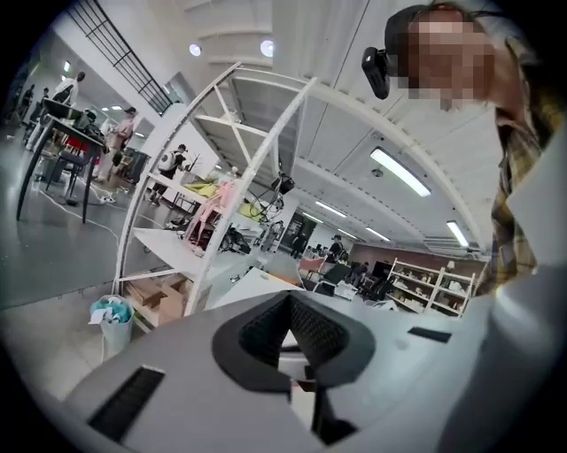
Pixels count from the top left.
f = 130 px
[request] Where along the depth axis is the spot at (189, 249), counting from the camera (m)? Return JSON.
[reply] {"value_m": 0.77}
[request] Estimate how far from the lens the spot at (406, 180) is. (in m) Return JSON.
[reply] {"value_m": 1.54}
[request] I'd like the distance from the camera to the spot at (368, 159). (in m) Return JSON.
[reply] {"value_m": 2.10}
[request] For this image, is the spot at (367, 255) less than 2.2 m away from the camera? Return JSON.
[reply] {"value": false}
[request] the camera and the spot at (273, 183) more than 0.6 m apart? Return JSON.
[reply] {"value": true}
